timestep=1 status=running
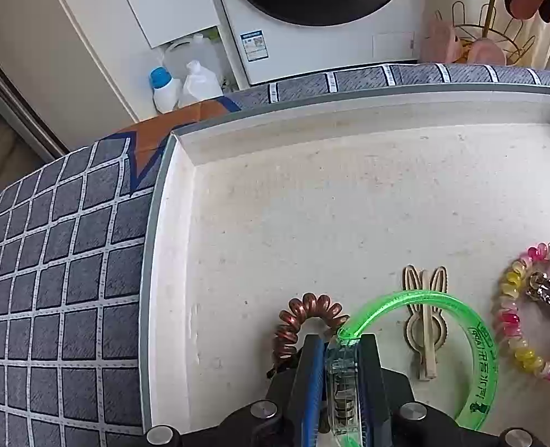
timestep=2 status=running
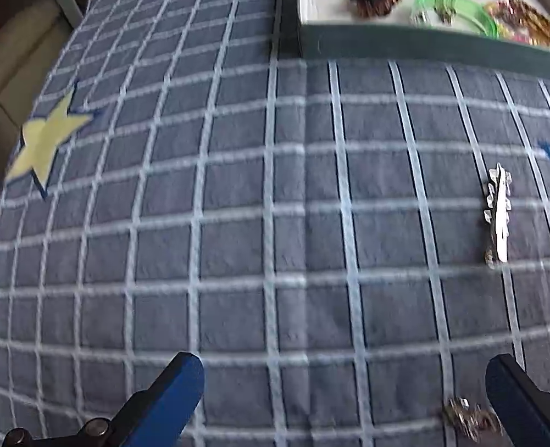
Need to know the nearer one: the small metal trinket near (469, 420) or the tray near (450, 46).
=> small metal trinket
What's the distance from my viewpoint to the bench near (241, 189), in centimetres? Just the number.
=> 19.7
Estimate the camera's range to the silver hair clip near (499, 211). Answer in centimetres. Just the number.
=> 16.1
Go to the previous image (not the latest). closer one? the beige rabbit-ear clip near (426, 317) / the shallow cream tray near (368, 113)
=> beige rabbit-ear clip
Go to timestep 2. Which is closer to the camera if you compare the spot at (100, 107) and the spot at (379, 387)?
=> spot at (379, 387)
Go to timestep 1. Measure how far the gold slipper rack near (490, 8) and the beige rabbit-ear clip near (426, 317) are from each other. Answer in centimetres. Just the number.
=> 105.6
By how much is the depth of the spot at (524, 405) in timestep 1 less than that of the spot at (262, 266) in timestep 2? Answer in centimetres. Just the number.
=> 6.8
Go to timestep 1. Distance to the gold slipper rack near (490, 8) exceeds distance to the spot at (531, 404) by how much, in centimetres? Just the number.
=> 60.8
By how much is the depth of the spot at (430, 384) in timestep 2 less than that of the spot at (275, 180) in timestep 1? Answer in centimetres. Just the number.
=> 6.6
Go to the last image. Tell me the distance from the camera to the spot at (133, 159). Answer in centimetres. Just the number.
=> 22.3
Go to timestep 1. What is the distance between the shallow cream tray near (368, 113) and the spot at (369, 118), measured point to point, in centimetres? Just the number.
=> 0.4
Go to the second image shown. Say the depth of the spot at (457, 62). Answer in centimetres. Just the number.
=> 20.9
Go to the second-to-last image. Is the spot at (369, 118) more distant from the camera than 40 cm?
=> Nope.
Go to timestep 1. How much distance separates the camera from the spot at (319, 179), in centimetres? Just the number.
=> 19.8
